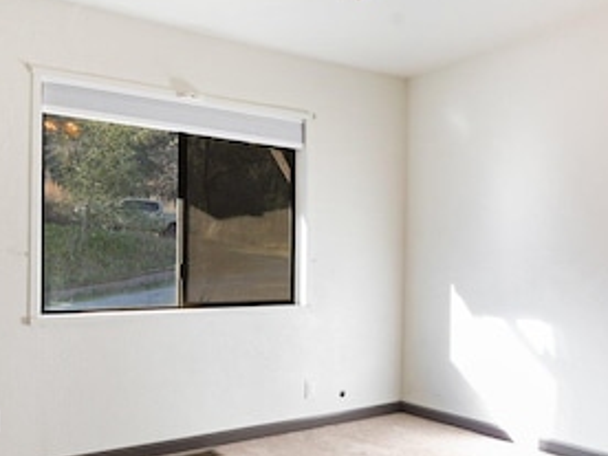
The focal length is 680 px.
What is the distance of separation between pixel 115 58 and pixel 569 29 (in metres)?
2.72

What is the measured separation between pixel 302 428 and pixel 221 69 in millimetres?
2501

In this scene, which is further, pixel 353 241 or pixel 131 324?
pixel 353 241

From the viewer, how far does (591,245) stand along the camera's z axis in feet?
12.7

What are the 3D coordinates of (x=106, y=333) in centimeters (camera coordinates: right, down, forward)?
(-113, 63, 415)

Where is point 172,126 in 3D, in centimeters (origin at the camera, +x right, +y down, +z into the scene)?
(-79, -62, 445)

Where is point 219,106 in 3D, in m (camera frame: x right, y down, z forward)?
(-0.53, -0.78, 4.63)

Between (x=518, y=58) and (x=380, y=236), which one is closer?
(x=518, y=58)

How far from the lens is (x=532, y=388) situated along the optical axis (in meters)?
4.22

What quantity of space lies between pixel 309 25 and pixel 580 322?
8.04 feet

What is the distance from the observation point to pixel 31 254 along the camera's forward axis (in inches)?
155

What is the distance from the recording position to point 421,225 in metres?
5.22

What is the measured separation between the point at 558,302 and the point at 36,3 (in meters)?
3.45

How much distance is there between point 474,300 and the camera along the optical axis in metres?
4.71

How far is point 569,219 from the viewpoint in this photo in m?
4.03

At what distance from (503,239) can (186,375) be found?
2.25m

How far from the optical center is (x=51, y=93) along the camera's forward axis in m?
4.08

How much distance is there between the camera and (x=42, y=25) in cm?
406

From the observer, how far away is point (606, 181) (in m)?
3.82

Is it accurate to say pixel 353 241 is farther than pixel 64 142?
Yes

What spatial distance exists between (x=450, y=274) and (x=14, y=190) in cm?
286
